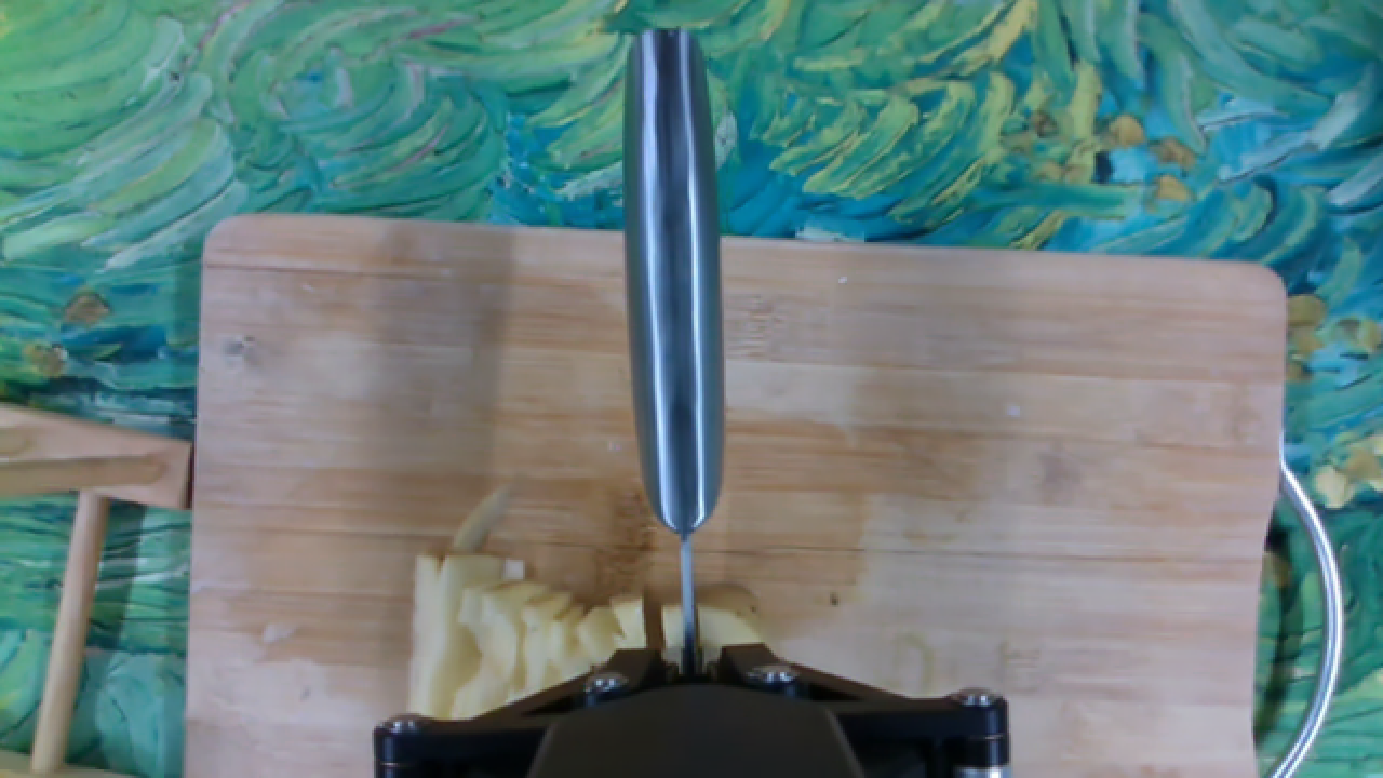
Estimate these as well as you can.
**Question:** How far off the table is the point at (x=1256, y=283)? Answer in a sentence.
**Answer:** It's 16 mm up.

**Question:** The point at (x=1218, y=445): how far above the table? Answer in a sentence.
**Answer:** It's 15 mm up.

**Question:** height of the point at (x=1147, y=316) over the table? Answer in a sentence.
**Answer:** Its height is 15 mm.

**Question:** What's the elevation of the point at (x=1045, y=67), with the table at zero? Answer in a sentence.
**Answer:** Its height is 0 mm.

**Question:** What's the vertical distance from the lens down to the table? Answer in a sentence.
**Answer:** It's 323 mm up.

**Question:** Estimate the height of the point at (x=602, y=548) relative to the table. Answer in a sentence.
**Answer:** Its height is 16 mm.

